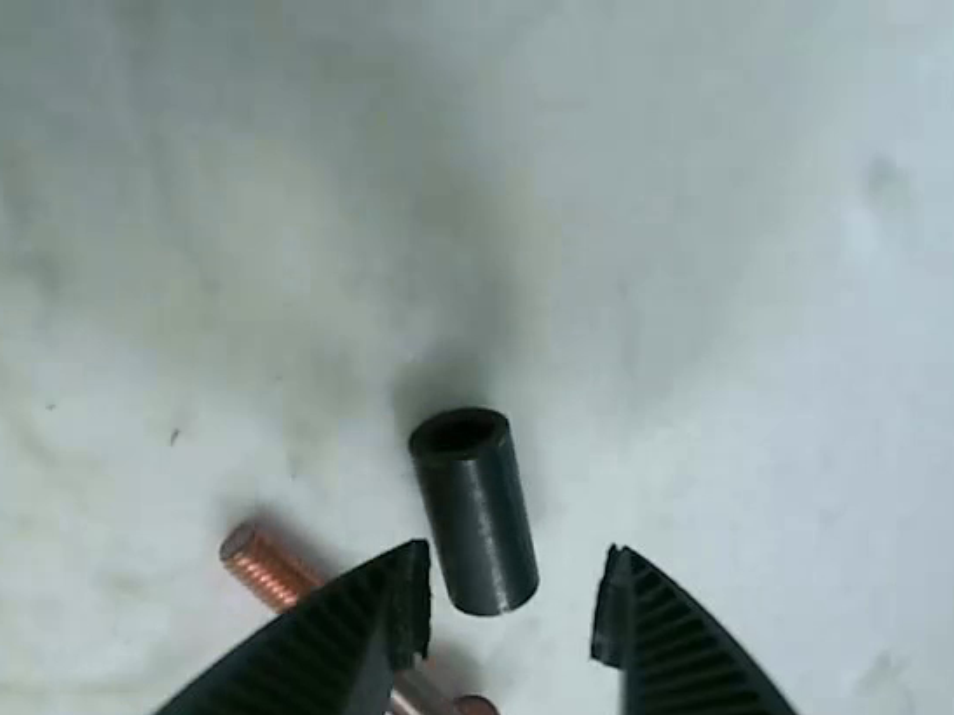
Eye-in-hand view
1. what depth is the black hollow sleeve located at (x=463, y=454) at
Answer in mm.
roughly 159 millimeters
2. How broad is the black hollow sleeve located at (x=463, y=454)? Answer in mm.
roughly 20 millimeters
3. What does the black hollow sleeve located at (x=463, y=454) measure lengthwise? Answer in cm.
roughly 4.7 centimeters
